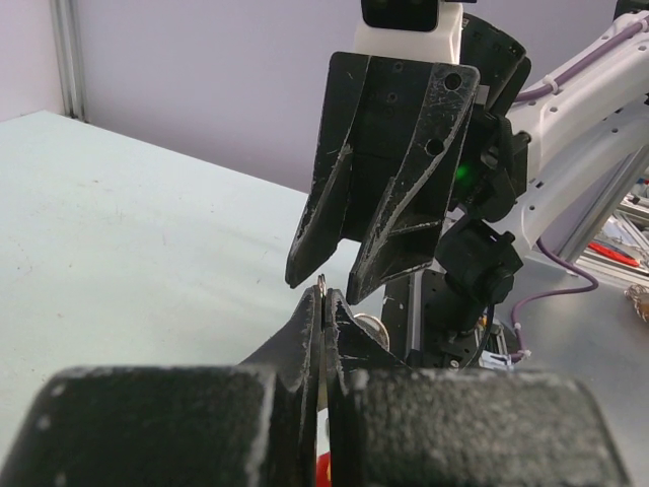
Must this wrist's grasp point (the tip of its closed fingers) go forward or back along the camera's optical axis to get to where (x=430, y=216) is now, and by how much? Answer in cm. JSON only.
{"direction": "forward", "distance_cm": 5.5}

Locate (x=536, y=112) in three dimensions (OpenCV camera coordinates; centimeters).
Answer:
(17.9, -11.5, 33.6)

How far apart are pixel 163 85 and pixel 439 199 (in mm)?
729

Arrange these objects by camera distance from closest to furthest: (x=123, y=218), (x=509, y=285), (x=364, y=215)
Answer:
(x=364, y=215)
(x=509, y=285)
(x=123, y=218)

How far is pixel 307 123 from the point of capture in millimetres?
744

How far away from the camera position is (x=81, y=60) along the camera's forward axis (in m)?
0.763

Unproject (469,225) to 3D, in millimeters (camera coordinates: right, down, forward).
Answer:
(158, -23, 443)

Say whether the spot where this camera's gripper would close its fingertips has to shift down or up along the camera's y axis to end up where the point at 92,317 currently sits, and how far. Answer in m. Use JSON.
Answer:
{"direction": "down", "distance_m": 0.055}

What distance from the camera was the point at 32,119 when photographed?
28.16 inches

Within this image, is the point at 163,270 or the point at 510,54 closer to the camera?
the point at 510,54

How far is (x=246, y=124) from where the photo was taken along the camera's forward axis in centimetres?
76.7

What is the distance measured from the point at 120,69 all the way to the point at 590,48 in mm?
773

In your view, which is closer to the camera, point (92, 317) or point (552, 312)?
point (92, 317)

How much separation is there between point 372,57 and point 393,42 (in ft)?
0.052

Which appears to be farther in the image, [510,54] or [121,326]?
[121,326]

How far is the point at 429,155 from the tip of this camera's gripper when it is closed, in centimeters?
8.4

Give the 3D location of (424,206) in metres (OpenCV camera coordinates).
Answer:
(0.049, -0.020, 0.202)

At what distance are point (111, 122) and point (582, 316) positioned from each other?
953 mm

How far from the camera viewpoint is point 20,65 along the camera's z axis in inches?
26.67

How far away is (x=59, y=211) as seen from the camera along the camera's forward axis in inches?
20.89

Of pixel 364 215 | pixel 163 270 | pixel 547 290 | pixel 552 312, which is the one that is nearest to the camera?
pixel 364 215

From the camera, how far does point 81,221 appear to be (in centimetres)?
52.4

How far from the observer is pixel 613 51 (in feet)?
1.121

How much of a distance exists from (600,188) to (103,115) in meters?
0.976

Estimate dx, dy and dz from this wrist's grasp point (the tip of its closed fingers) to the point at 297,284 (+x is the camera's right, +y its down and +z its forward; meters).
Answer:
(-0.012, -0.001, 0.026)

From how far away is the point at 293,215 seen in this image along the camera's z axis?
665 mm

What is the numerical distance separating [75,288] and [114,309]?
0.178 ft
